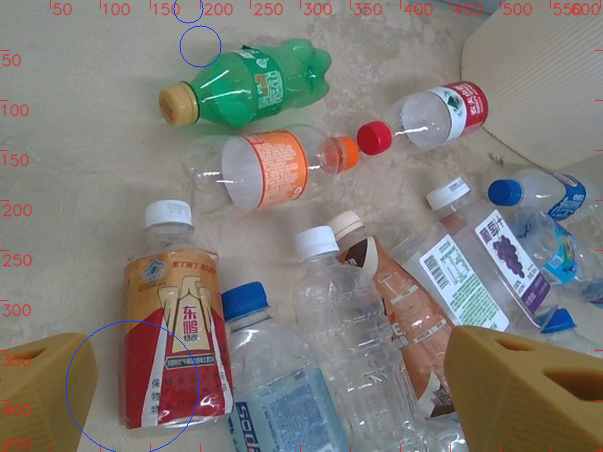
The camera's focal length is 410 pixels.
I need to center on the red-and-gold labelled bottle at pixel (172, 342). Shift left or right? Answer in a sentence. It's left for the red-and-gold labelled bottle at pixel (172, 342).
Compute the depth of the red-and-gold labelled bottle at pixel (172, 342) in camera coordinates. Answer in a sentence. It's about 21.5 centimeters away.
